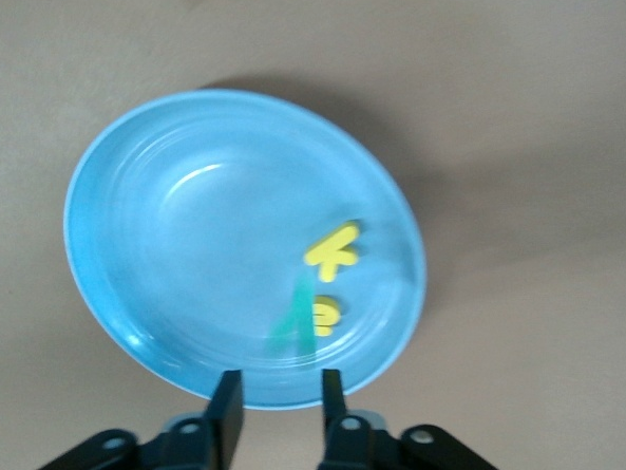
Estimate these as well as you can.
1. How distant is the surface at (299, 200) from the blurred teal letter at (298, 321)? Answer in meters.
~0.080 meters.
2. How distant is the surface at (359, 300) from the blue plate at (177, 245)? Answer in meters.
~0.110 meters.
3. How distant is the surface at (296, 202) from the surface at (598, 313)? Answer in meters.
~0.179 meters.
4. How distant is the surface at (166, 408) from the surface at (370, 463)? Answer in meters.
~0.269 meters.
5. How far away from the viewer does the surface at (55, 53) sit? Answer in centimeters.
~20.4 centimeters.
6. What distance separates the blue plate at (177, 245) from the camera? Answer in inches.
~9.3 inches.
